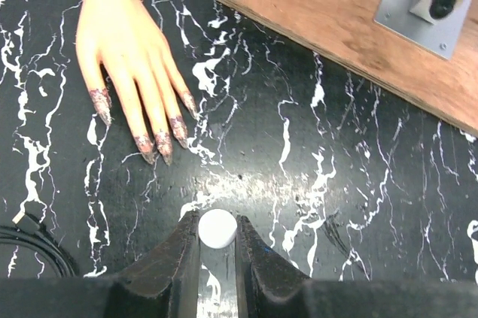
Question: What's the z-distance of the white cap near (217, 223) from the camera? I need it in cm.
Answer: 13.0 centimeters.

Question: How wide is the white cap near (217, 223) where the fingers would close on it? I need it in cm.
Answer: 1.5 centimeters.

